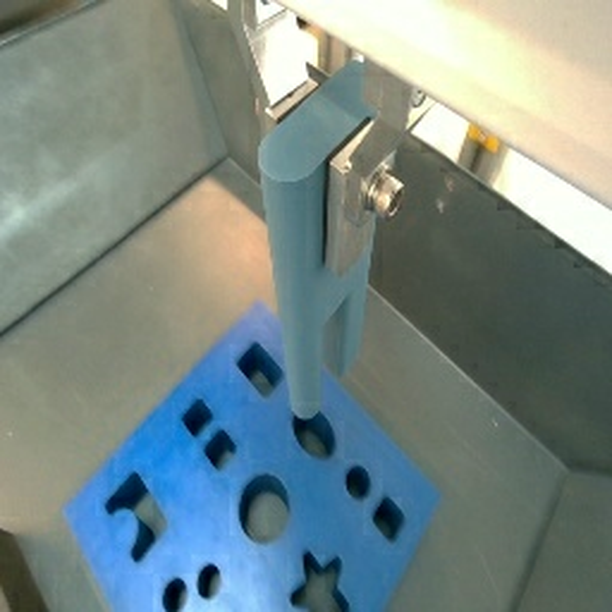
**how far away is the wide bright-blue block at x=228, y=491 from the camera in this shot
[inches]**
It's roughly 12.8 inches from the lens.

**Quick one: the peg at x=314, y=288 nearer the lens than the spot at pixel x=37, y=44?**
Yes.

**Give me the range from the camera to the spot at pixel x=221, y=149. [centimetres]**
Estimated at 58.4 centimetres.

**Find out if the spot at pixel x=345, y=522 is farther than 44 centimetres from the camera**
No.

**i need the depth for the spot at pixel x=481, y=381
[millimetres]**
430 millimetres.

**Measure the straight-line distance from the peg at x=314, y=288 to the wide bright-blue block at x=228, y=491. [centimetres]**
Best guess: 22.4 centimetres.

